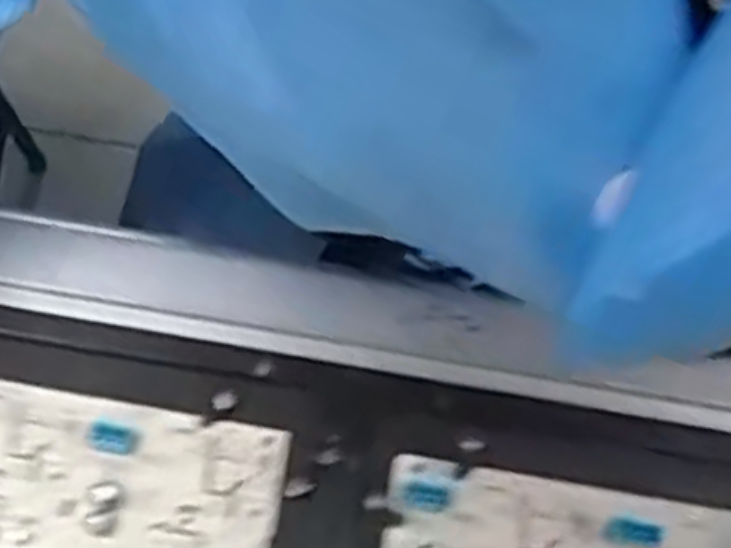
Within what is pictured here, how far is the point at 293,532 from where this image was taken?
0.455 meters

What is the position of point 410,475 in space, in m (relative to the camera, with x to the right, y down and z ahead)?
(0.019, 0.090, 0.474)

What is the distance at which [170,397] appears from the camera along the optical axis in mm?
474

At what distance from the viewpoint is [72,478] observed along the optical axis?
447mm

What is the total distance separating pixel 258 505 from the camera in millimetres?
459

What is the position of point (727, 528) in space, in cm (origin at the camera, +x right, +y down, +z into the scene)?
(15.2, 11.2, 48.6)

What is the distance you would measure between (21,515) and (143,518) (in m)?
0.054

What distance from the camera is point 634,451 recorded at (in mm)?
492

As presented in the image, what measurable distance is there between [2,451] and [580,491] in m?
0.258

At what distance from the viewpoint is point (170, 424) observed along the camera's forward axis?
46.5cm

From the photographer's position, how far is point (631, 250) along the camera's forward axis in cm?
24.6

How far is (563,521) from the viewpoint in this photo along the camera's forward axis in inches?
18.97

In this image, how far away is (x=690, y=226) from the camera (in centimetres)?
23.5

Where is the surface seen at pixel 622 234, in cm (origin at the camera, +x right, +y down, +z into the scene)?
(5.3, -0.8, 24.6)

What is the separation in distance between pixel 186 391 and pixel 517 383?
0.149m
